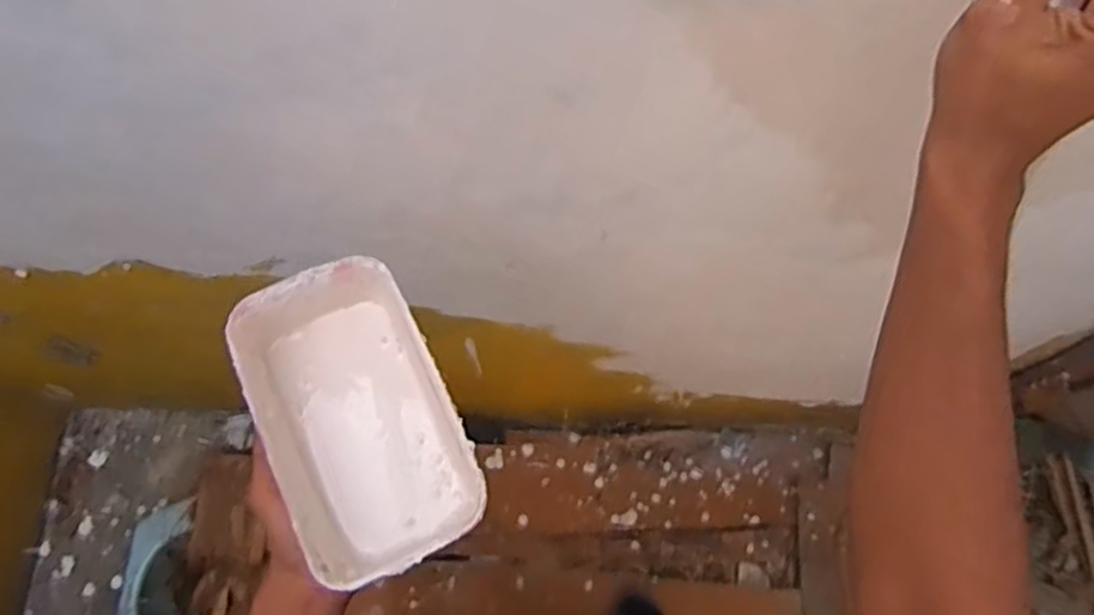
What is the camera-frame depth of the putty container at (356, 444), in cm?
48.0
